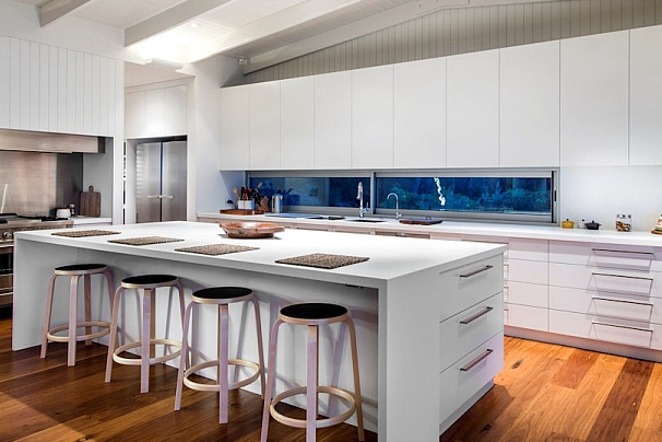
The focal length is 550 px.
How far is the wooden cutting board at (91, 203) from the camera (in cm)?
579.7
